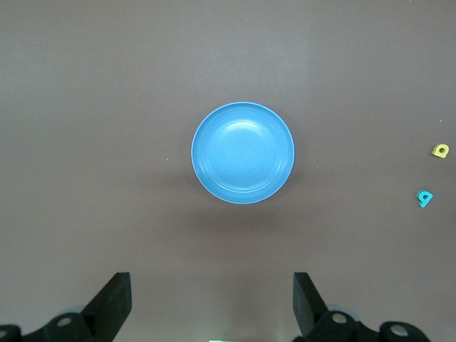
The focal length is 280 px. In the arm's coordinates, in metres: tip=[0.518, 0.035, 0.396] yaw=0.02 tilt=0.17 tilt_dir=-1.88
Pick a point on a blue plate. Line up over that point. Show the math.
Blue plate: at (243, 147)
Spot straight below the gripper: (235, 156)
Error right in the picture ≈ 0.015 m
Error up in the picture ≈ 0.017 m
Picture right, in the arm's axes = (cos(yaw), sin(yaw)) = (cos(0.02), sin(0.02)) = (1.000, 0.020)
Picture up, in the arm's axes = (-sin(yaw), cos(yaw)) = (-0.020, 1.000)
Move = error right × picture right + error up × picture up = 0.015 × (1.000, 0.020) + 0.017 × (-0.020, 1.000) = (0.015, 0.017) m
Goal = tip + move = (0.518, 0.035) + (0.015, 0.017) = (0.533, 0.052) m
Length of the move = √(0.015² + 0.017²) = 0.023 m
Lined up before the move (within 0.02 m)? 0.023 ≥ 0.02, so no
